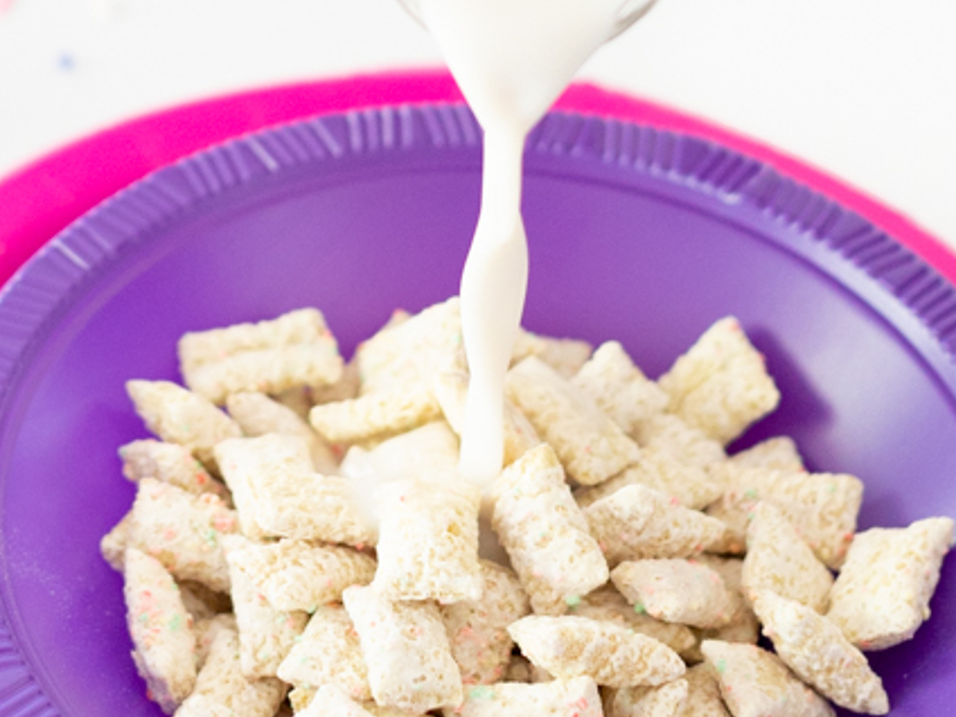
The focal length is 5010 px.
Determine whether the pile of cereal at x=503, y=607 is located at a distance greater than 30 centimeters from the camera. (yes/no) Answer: Yes.
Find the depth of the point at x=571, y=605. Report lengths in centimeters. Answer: About 79.6 centimeters.
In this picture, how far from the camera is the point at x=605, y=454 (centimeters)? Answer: Roughly 80.9 centimeters from the viewpoint.
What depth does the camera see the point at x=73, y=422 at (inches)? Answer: Its depth is about 32.2 inches.
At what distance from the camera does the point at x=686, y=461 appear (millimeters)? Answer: I'd say 815 millimeters.
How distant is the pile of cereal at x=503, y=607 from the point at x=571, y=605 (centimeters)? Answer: My estimate is 1.1 centimeters.
